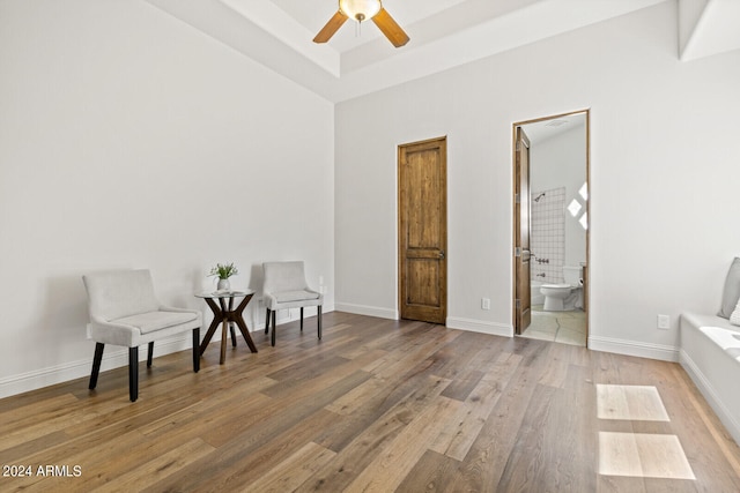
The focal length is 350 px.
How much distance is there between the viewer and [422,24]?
3.78 metres

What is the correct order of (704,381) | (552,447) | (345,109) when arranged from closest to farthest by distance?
(552,447), (704,381), (345,109)

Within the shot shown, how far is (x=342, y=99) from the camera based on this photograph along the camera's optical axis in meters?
5.16

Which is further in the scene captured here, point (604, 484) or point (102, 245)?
point (102, 245)

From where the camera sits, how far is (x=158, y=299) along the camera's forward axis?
3.20 m

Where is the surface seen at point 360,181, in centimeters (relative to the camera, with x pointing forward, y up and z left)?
(505, 94, 14)

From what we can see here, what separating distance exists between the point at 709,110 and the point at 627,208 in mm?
964

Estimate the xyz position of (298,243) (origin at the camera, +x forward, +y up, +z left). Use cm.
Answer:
(467, 5, 96)

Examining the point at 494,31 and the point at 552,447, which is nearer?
the point at 552,447

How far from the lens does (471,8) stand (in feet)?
11.3

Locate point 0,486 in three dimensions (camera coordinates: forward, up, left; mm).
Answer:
(1525, -1058, 1625)

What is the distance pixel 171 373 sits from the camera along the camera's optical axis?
9.20 ft

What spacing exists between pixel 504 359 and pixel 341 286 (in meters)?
2.68

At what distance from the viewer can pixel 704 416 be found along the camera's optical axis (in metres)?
2.13

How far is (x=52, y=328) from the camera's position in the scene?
260cm

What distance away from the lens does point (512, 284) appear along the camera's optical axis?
3.86 metres

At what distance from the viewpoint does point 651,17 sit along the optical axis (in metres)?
3.10

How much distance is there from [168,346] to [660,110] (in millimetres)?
4981

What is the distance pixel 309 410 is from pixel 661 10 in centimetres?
438

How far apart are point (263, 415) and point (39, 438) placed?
1176 mm

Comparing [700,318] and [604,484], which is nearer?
[604,484]

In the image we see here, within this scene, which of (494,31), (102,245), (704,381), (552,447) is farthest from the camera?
(494,31)

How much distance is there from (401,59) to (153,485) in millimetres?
4298
